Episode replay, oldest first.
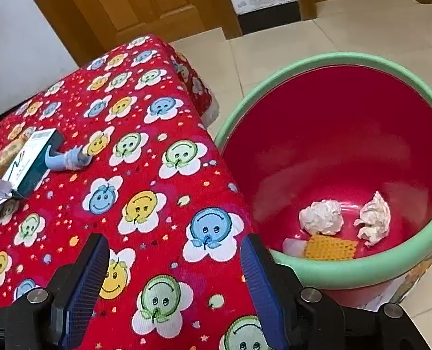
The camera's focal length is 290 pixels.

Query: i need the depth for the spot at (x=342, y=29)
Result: 126.3 cm
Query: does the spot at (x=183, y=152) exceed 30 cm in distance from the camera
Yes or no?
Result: No
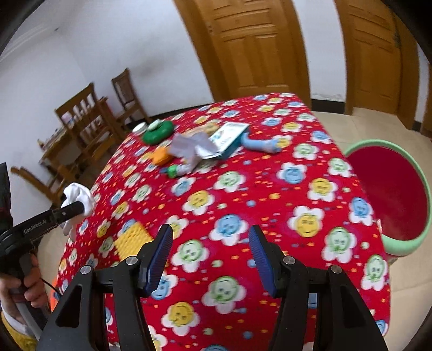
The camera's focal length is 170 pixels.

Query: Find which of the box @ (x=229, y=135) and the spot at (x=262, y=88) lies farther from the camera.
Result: The spot at (x=262, y=88)
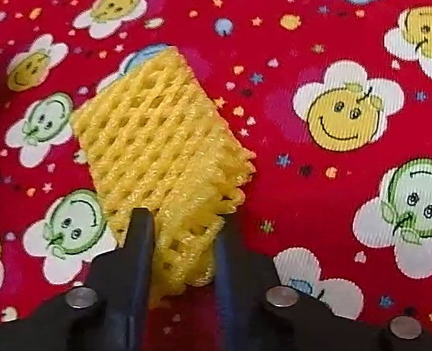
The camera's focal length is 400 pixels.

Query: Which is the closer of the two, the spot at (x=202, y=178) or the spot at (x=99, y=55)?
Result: The spot at (x=202, y=178)
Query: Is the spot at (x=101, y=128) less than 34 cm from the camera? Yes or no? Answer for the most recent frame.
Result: Yes
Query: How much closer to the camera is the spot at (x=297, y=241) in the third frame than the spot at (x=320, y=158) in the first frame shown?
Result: 26.7 cm
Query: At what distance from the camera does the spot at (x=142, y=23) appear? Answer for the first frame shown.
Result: 156.0 cm
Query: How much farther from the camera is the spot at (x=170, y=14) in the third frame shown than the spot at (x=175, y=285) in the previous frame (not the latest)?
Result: 2.9 cm
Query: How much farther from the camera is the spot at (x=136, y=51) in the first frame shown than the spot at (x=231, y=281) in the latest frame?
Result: 30.2 cm
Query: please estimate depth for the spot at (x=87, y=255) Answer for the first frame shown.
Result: 9.3 cm
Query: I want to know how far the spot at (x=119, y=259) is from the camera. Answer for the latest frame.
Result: 9.5 cm
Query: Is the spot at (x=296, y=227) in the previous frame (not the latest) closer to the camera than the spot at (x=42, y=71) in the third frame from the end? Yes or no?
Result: Yes
